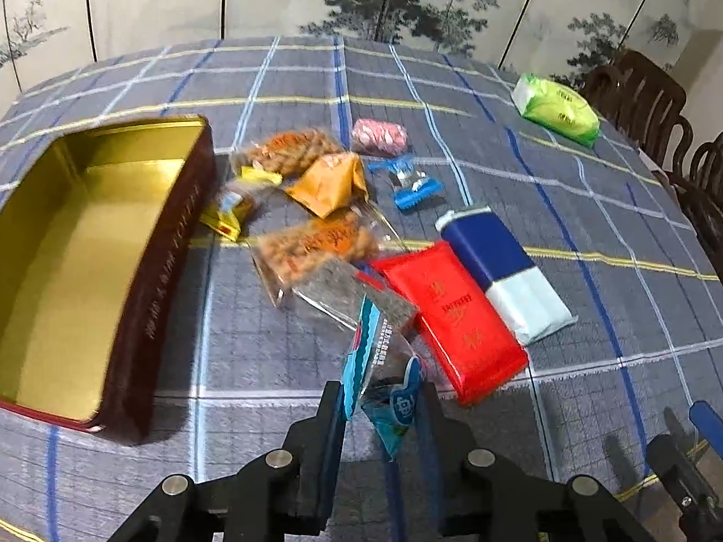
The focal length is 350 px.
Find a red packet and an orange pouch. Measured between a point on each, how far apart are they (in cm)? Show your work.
Red packet: pixel (452, 316), depth ≈ 21.4 cm
Orange pouch: pixel (330, 183), depth ≈ 22.6 cm
Offset across the image ≈ 12.0 cm
Depth offset = 22.6 − 21.4 = 1.2 cm
Total distance = √(offset across the image² + depth offset²) = √(12.0² + 1.2²) = 12.1 cm
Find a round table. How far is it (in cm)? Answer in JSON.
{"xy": [637, 236], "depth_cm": 35.0}
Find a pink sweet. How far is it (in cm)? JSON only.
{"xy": [378, 137], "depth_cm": 28.5}
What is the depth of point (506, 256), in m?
0.247
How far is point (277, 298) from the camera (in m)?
0.203
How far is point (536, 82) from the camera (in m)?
0.414
